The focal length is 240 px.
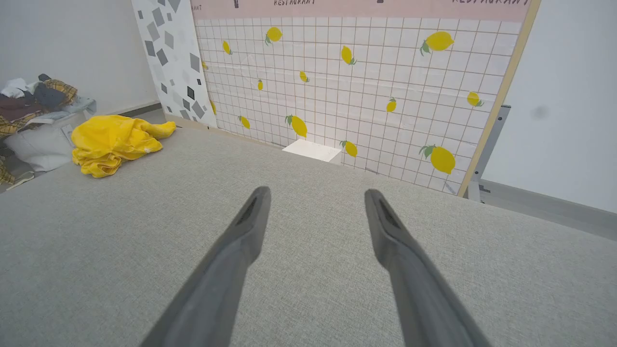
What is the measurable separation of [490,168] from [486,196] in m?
0.12

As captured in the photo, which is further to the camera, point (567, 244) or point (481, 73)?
point (481, 73)

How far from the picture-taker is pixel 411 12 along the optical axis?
2.234ft

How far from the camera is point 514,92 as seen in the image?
2.579ft

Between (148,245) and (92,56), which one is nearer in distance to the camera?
(148,245)

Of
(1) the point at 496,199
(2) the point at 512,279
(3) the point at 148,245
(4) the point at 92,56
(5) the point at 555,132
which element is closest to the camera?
(2) the point at 512,279

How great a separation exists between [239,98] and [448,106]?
92.2 centimetres

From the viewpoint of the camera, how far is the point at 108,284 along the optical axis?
24.9 centimetres

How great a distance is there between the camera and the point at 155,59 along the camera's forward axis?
140.0 centimetres

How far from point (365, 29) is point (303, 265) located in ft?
2.56

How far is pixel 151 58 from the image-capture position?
1.42 m

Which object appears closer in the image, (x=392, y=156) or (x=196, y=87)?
(x=392, y=156)

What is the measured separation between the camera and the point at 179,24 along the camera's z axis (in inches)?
46.10

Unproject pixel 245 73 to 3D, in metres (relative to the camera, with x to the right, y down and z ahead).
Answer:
(-0.291, -0.457, 1.103)

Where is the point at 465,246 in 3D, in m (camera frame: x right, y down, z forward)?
(0.191, 0.091, 0.285)

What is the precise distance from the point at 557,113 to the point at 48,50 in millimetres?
2478

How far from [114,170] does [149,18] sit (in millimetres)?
1278

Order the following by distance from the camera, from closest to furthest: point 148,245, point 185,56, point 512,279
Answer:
point 512,279 → point 148,245 → point 185,56

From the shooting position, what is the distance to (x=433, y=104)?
0.76m

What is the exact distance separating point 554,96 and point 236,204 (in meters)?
1.02

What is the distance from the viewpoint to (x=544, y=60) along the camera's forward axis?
0.71m

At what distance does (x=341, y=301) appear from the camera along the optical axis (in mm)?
227

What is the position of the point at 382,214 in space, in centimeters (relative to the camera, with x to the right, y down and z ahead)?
(2.9, 1.7, 9.2)
